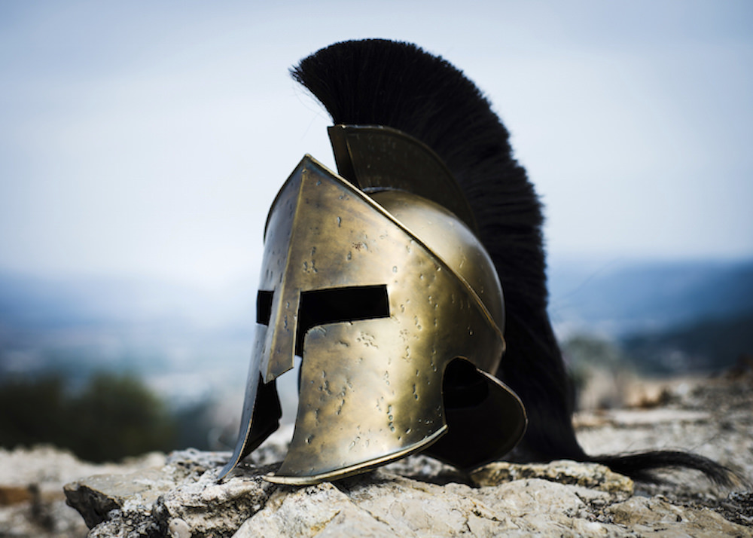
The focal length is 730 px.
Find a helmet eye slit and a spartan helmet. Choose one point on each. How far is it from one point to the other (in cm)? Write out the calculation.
Helmet eye slit: pixel (339, 307), depth ≈ 68.5 cm
Spartan helmet: pixel (378, 318), depth ≈ 59.9 cm
Difference in the image plane ≈ 3.6 cm
Depth difference = 68.5 - 59.9 = 8.6 cm
Straight-line distance = √(difference in the image plane² + depth difference²) = √(3.6² + 8.6²) = 9.3 cm
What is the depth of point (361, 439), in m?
0.56
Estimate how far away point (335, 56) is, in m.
0.73
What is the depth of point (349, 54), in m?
0.73
